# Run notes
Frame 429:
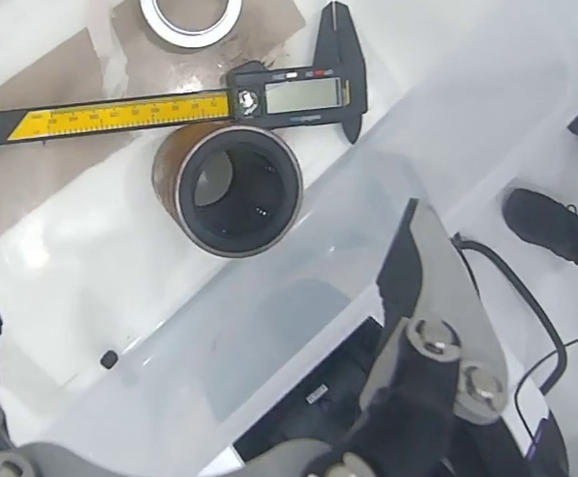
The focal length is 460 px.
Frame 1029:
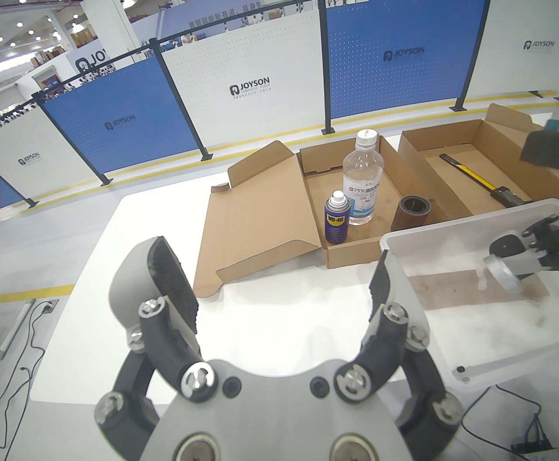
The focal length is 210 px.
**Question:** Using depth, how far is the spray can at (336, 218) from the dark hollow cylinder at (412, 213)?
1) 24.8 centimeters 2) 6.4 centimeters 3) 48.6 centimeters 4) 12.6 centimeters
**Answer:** 4

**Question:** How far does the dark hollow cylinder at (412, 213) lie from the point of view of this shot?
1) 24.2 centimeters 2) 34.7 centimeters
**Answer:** 2

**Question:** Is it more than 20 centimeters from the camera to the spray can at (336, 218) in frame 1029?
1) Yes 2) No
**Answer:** 1

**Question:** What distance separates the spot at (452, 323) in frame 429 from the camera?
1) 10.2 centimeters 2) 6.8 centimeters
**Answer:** 1

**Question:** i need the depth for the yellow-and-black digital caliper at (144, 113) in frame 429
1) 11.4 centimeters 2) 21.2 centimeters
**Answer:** 2

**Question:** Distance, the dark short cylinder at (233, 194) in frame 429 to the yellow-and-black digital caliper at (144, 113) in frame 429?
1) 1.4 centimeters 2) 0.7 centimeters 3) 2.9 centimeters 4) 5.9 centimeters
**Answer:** 4

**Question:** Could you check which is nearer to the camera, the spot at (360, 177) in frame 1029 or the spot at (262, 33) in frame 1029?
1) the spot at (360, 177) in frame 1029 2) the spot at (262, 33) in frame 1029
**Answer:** 1

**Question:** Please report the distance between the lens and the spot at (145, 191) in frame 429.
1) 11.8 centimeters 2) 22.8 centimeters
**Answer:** 2

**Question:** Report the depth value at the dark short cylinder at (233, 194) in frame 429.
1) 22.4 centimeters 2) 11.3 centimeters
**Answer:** 1

